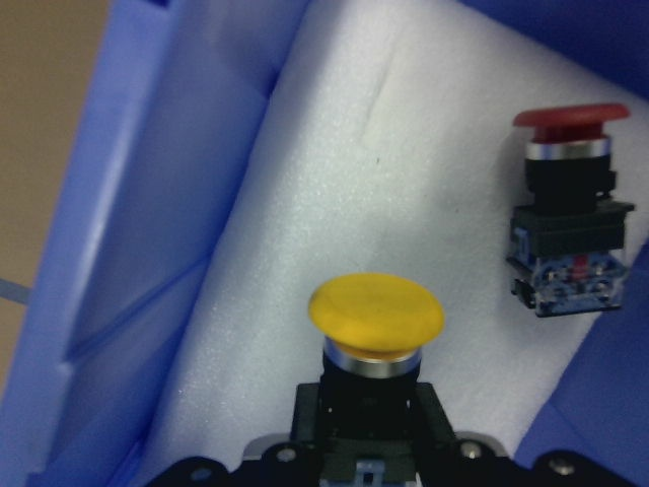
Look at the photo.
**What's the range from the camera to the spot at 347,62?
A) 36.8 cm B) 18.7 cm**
B

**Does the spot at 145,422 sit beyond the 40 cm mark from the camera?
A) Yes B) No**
B

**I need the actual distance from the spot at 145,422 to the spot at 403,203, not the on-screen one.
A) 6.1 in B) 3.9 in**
A

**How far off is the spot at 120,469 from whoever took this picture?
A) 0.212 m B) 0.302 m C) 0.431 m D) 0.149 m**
A

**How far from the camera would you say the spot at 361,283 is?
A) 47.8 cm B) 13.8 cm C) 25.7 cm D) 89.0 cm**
B

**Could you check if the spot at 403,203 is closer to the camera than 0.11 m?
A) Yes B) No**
B

